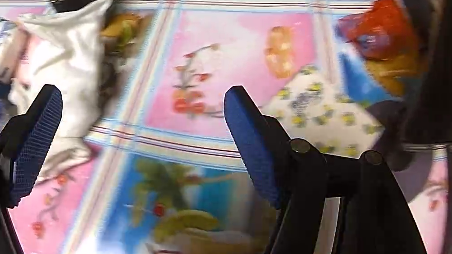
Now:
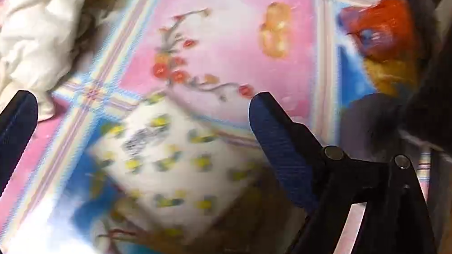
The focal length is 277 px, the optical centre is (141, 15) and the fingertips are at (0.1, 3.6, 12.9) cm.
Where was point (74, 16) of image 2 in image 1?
[96, 67]
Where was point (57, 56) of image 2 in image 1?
[85, 106]
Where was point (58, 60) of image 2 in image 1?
[87, 109]
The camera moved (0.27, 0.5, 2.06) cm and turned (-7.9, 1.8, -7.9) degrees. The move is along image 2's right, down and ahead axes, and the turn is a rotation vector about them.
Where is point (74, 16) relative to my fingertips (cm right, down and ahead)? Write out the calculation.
In image 1: (96, 67)
Lens distortion: small
Without the rotation = (96, 67) rotated by (7.9, -1.8, 7.9) degrees = (84, 21)
Parallax in x = 84 - 74 = 10 px
Pixels from centre = 84 - 141 = -57 px
Depth = (focal length * move right - pixels from centre * move ahead) / parallax = (277 * 0.27 - (-57) * 2.06) / 10 = (74.79 - (-117.42)) / 10 = 192.21 / 10 = 19.2 cm
Right of the camera ≈ -4.8 cm
Down from the camera ≈ 0.1 cm
Offset = (right, down, depth) - fingertips = (-4.8, 0.1, 19.2) - (0.1, 3.6, 12.9) = (-4.9, -3.5, 6.3) cm
Is that point where the fingertips would close? no
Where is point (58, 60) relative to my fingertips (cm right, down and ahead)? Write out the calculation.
In image 1: (87, 109)
Lens distortion: small
Without the rotation = (87, 109) rotated by (7.9, -1.8, 7.9) degrees = (70, 60)
Parallax in x = 70 - 58 = 12 px
Pixels from centre = 70 - 141 = -71 px
Depth = (focal length * move right - pixels from centre * move ahead) / parallax = (277 * 0.27 - (-71) * 2.06) / 12 = (74.79 - (-146.26)) / 12 = 221.05 / 12 = 18.4 cm
Right of the camera ≈ -5.8 cm
Down from the camera ≈ 3.1 cm
Offset = (right, down, depth) - fingertips = (-5.8, 3.1, 18.4) - (0.1, 3.6, 12.9) = (-5.9, -0.5, 5.5) cm
Is that point where the fingertips would close? no
